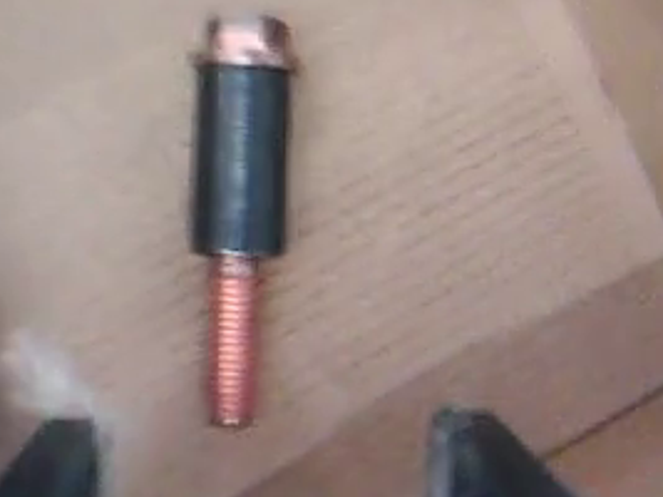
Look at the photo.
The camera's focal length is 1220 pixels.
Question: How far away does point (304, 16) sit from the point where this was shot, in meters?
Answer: Approximately 0.280 meters.

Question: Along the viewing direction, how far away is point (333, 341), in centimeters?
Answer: Approximately 27.9 centimeters.

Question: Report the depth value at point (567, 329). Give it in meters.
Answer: 0.291 meters, roughly.

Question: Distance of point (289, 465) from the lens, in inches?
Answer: 10.9 inches or so.

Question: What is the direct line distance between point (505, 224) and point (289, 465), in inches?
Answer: The distance is about 2.9 inches.

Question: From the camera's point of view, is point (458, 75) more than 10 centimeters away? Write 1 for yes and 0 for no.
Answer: 1

